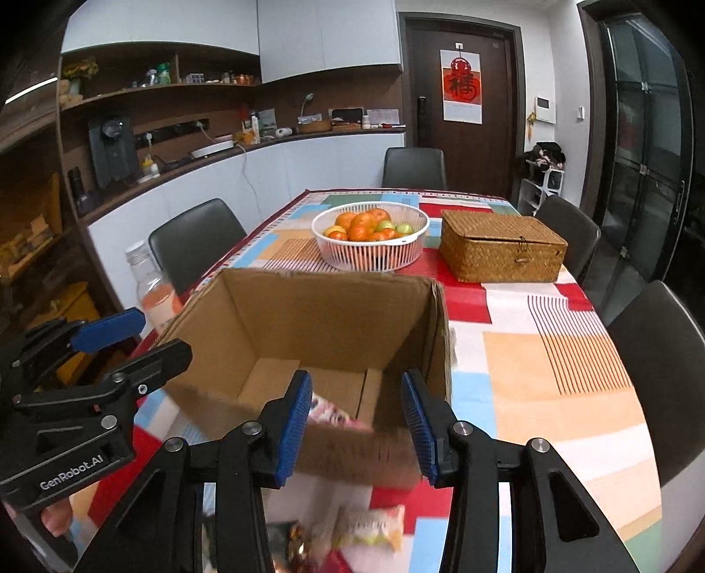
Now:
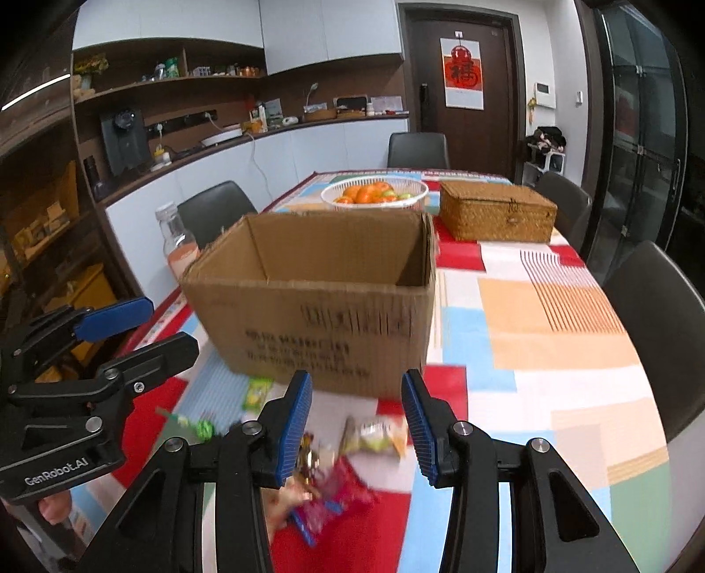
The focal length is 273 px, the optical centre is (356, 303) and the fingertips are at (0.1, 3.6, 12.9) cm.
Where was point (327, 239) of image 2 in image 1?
[316, 304]
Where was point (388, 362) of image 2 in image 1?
[384, 455]
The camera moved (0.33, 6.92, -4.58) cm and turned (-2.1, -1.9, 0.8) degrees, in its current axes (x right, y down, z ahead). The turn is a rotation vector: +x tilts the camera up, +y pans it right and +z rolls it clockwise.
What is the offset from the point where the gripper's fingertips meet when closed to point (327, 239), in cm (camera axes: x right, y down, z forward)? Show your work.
In image 1: (316, 304)
Lens distortion: small
With the camera's turn undone = (316, 304) rotated by (2.1, 1.9, -0.8) degrees = (325, 295)
Disparity in y = 295 − 239 = 56 px
Pixels from centre = 295 − 303 = -8 px
Depth = (focal length × move down − pixels from centre × move ahead) ÷ disparity = (273 × 6.92 − (-8) × (-4.58)) ÷ 56 = (1889.16 − 36.64) ÷ 56 = 1852.52 ÷ 56 = 33.1 cm
Right of the camera ≈ -3.7 cm
Down from the camera ≈ -8.0 cm
Offset = (right, down, depth) − fingertips = (-3.7, -8.0, 33.1) − (0.1, 3.6, 12.9) = (-3.8, -11.6, 20.2) cm
Between the fingers? no
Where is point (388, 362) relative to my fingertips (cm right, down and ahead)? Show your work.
In image 1: (384, 455)
Lens distortion: too large to triangulate
Depth by eye ≈ 22.4 cm
Right of the camera ≈ 2.6 cm
Down from the camera ≈ 5.0 cm
Offset = (right, down, depth) − fingertips = (2.6, 5.0, 22.4) − (0.1, 3.6, 12.9) = (2.5, 1.4, 9.5) cm
Between the fingers? no
